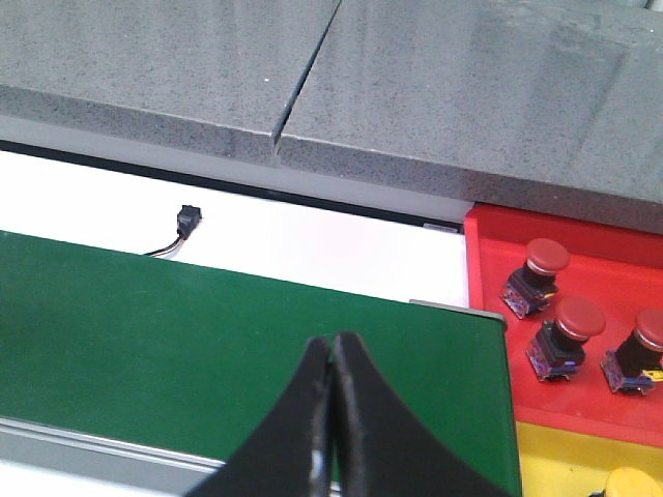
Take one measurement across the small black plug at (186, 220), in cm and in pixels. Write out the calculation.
Actual span ≈ 3.6 cm
Opposite edges: (178, 234), (195, 207)
Apparent span = √((195 − 178)² + (234 − 207)²) = 32 px
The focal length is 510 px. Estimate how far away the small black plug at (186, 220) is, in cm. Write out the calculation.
Distance = focal length × actual span ÷ apparent span = 510 × 3.6 ÷ 32 = 57.4 cm
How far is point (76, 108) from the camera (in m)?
0.543
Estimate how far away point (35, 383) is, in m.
0.333
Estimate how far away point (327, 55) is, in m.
0.671
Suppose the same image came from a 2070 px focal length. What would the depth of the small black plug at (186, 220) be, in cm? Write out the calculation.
Distance = focal length × actual span ÷ apparent span = 2070 × 3.6 ÷ 32 = 232.9 cm
